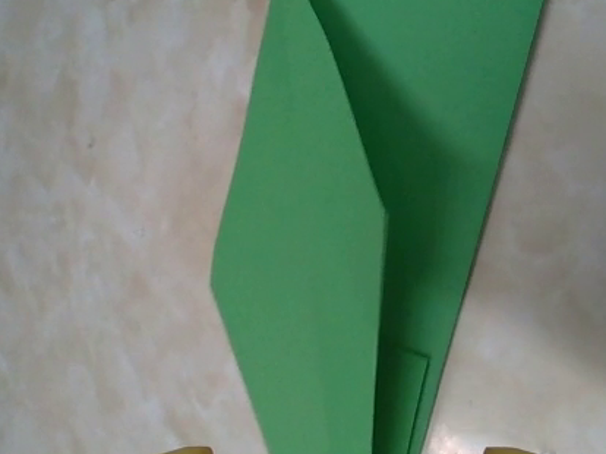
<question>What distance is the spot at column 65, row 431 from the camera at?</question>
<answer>The depth of the spot at column 65, row 431 is 0.277 m.</answer>
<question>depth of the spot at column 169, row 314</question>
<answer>From where the picture was taken, the spot at column 169, row 314 is about 0.228 m away.</answer>
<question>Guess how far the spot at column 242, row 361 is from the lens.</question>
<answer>The spot at column 242, row 361 appears at a camera distance of 0.199 m.</answer>
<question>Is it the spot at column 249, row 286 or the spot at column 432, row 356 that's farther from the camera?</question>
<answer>As for the spot at column 249, row 286 and the spot at column 432, row 356, the farther away is the spot at column 249, row 286.</answer>
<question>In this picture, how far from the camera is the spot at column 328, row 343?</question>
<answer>From the viewpoint of this photo, the spot at column 328, row 343 is 0.171 m away.</answer>
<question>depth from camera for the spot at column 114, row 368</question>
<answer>From where the picture was taken, the spot at column 114, row 368 is about 0.251 m away.</answer>
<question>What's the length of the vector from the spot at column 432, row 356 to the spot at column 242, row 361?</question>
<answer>The real-world distance between the spot at column 432, row 356 and the spot at column 242, row 361 is approximately 0.075 m.</answer>
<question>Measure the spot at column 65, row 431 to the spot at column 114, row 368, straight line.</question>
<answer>The segment joining the spot at column 65, row 431 and the spot at column 114, row 368 has a length of 0.055 m.</answer>
